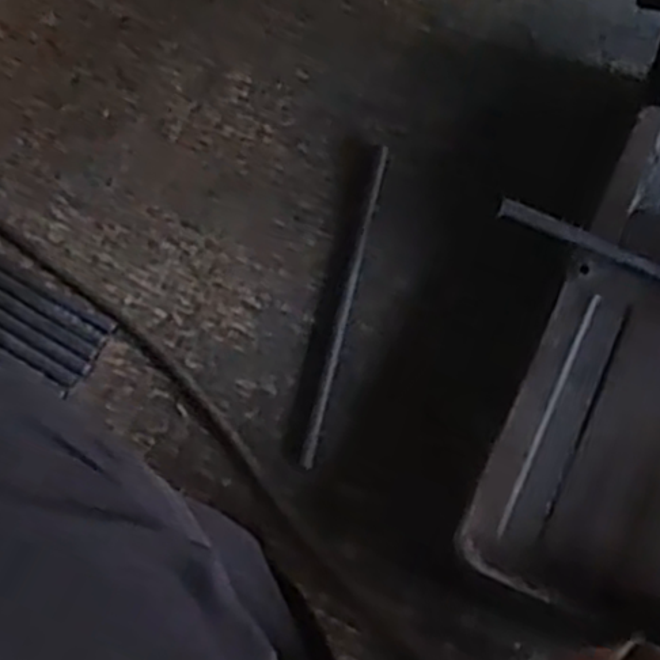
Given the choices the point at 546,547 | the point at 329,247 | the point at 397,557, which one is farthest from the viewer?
the point at 329,247

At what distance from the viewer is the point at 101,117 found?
2.789 ft

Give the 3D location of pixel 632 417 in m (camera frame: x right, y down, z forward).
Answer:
(0.198, 0.057, 0.652)

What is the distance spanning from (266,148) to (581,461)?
1.209 feet

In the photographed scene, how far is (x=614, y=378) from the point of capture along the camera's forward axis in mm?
666

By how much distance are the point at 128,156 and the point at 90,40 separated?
0.13 m

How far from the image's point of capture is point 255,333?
77.1cm

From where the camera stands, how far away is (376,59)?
85.6 centimetres

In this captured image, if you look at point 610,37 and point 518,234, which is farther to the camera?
point 610,37

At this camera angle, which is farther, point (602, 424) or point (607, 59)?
point (607, 59)

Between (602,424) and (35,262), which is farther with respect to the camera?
(35,262)

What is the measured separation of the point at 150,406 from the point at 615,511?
342 mm

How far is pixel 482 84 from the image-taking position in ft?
2.73

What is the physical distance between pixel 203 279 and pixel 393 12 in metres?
0.30

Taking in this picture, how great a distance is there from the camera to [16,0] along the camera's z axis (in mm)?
908

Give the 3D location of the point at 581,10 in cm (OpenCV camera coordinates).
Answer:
(22.0, -27.9, 85.1)

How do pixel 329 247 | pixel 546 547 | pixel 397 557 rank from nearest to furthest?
pixel 546 547 < pixel 397 557 < pixel 329 247

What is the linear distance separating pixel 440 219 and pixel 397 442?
0.18m

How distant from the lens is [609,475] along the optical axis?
64.0 centimetres

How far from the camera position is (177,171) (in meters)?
0.82

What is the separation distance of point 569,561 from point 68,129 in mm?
532

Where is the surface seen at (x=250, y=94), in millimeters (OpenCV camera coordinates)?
(-68, -202, 853)

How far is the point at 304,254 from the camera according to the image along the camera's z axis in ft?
2.59
